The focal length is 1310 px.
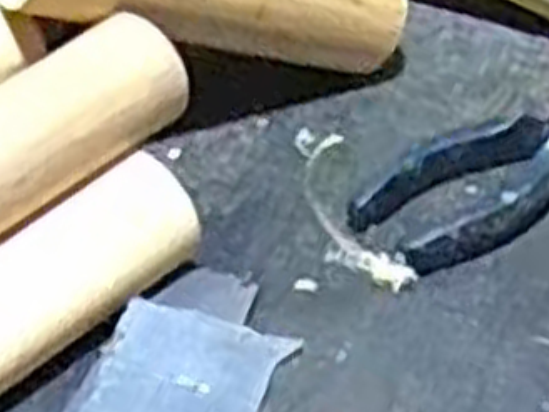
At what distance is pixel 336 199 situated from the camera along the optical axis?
0.562m

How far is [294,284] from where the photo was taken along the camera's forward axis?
52.4 centimetres

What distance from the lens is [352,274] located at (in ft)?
1.723

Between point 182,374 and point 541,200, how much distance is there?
0.170 metres

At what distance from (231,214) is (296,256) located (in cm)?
4.0

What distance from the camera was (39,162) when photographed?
482 mm

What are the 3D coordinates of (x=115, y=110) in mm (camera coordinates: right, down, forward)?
(-60, -36, 499)

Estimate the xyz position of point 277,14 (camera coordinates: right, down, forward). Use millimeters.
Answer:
(1, -82, 568)

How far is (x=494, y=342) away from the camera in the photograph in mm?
492

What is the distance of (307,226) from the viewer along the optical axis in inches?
21.65

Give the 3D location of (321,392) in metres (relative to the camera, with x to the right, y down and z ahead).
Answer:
(0.017, 0.069, 0.479)

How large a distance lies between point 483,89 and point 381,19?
0.060 m

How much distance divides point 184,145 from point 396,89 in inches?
4.07

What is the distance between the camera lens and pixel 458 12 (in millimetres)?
661

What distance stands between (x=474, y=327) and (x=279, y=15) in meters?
0.163

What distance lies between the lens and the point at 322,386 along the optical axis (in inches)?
18.98

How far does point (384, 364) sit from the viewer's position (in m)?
0.489
